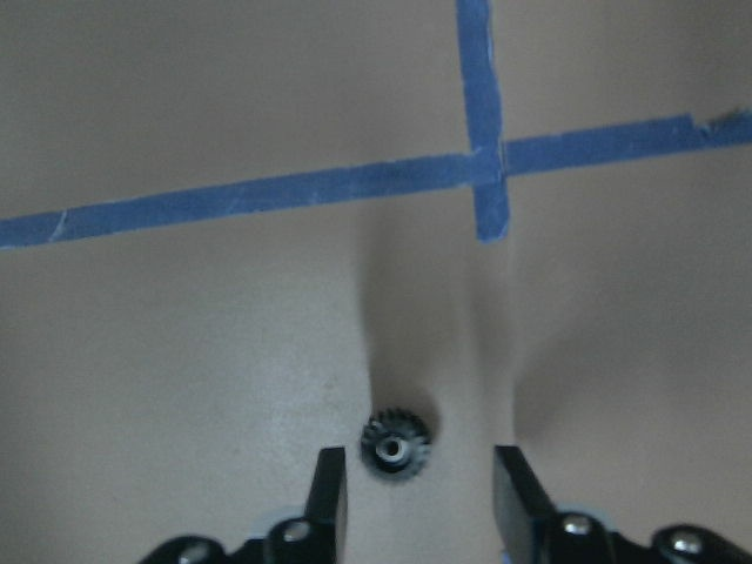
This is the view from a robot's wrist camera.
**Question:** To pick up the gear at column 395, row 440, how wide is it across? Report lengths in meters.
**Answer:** 0.022

